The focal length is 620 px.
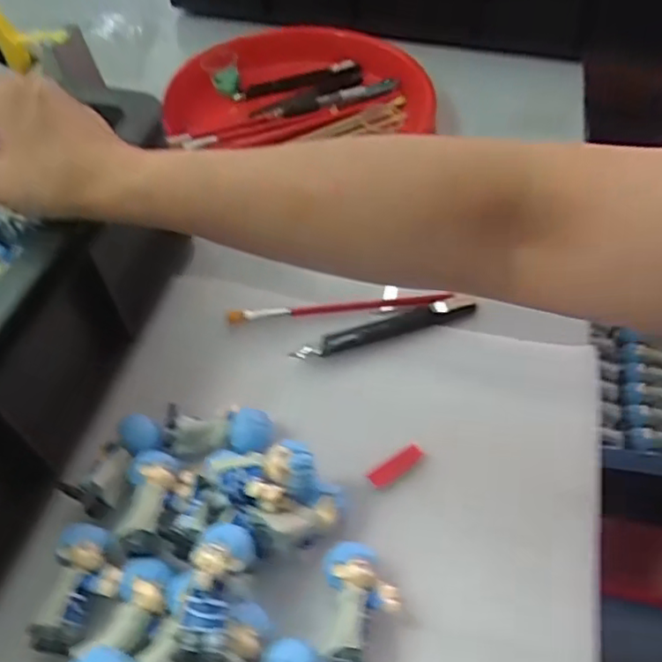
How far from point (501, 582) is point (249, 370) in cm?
20.4

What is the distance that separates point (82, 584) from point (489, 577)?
215 millimetres

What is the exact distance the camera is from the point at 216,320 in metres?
0.45

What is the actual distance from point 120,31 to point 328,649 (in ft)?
2.22

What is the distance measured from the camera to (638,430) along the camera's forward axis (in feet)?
2.17

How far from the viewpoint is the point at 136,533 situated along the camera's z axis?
1.062 ft

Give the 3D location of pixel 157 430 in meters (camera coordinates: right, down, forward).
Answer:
(-0.106, 0.061, 0.376)

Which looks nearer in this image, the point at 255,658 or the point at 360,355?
the point at 255,658

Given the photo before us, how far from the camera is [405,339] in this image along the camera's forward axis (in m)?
0.43

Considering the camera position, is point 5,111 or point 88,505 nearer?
point 5,111

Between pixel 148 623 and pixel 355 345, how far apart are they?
0.21m

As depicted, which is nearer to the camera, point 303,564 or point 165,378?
point 303,564

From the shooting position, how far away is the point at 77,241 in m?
0.36

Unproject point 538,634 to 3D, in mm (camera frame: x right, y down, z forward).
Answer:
(107, 156, 313)

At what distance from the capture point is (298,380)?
1.364 ft

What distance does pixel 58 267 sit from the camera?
35.9 cm

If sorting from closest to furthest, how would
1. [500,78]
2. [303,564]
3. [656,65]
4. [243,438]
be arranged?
[303,564] → [243,438] → [500,78] → [656,65]

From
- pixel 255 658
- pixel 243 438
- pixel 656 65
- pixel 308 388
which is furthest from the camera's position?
pixel 656 65

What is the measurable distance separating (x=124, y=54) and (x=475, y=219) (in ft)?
1.91

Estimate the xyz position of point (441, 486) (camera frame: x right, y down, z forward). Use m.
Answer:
(0.066, 0.093, 0.367)

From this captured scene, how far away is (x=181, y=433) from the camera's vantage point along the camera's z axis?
1.210 feet

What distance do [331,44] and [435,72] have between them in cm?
15.8

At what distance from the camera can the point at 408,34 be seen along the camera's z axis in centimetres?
71.3
